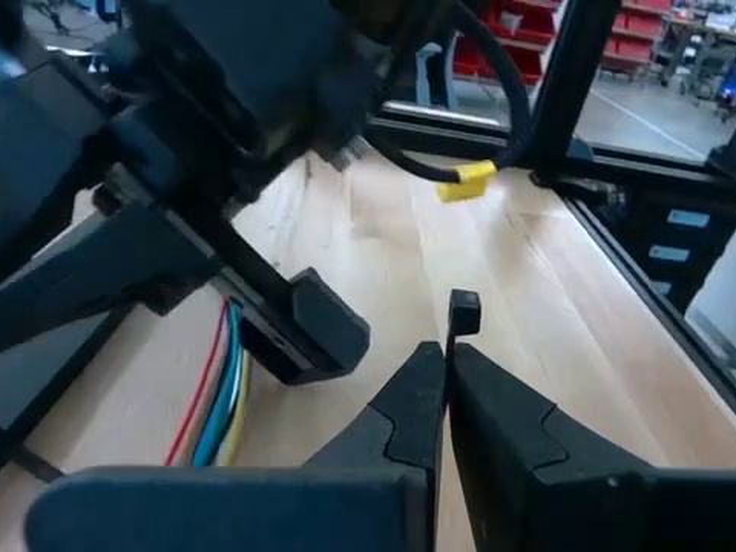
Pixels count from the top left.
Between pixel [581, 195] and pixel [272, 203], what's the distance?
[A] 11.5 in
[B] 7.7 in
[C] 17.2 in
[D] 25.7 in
A
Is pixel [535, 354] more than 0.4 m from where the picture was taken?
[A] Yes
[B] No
B
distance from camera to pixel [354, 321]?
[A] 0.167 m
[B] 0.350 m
A
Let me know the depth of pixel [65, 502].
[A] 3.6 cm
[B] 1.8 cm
A
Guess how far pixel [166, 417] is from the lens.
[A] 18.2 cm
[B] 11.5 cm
A
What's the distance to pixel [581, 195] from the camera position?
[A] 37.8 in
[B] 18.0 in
B
